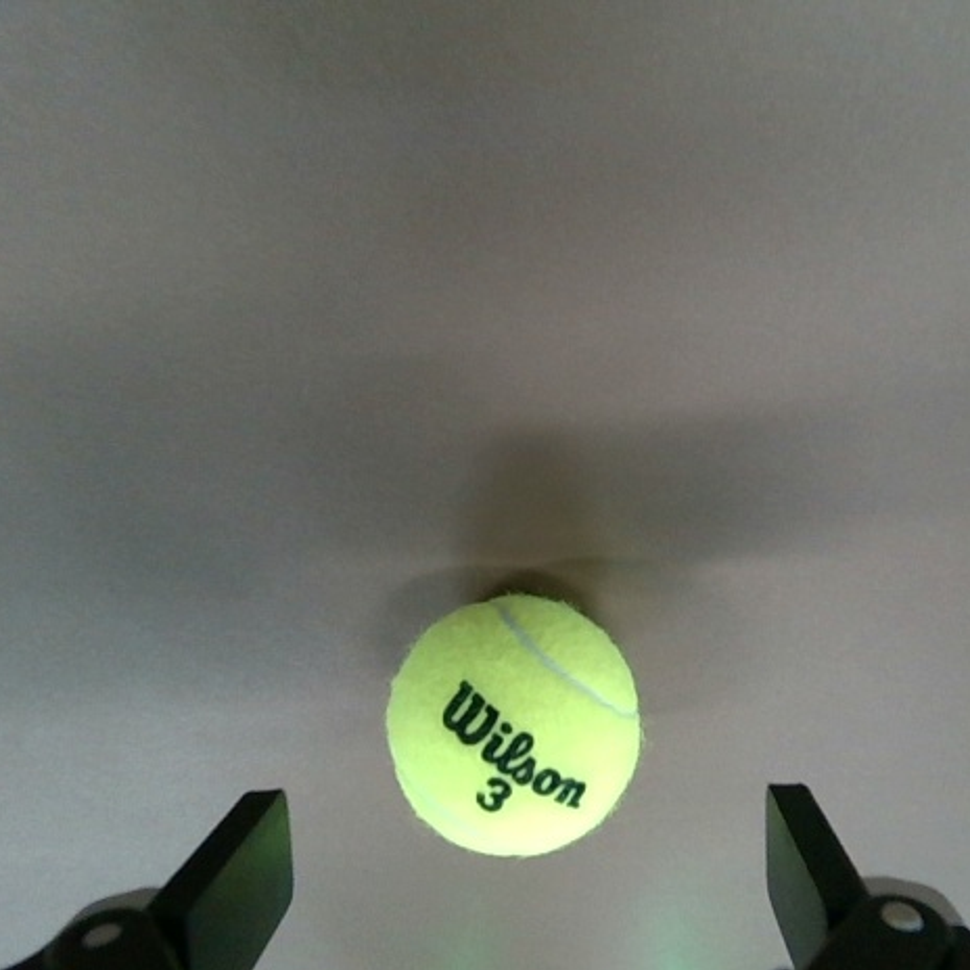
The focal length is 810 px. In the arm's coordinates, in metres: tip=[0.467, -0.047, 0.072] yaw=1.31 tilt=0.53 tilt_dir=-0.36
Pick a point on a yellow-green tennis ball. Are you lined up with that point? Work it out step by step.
Yellow-green tennis ball: pixel (515, 730)
Going straight down, the gripper lands at: (546, 625)
Offset right in the picture ≈ -0.006 m
Offset up in the picture ≈ -0.012 m
Picture right, in the arm's axes = (cos(yaw), sin(yaw)) = (cos(1.31), sin(1.31)) = (0.258, 0.966)
Picture up, in the arm's axes = (-sin(yaw), cos(yaw)) = (-0.966, 0.258)
Move = offset right × picture right + offset up × picture up = -0.006 × (0.258, 0.966) + (-0.012) × (-0.966, 0.258) = (0.010, -0.009) m
New position = tip + move = (0.467, -0.047) + (0.010, -0.009) = (0.477, -0.056) m
Distance to move = √(0.010² + (-0.009)²) = 0.013 m
Lined up (within 0.02 m)? 0.013 < 0.02, so yes
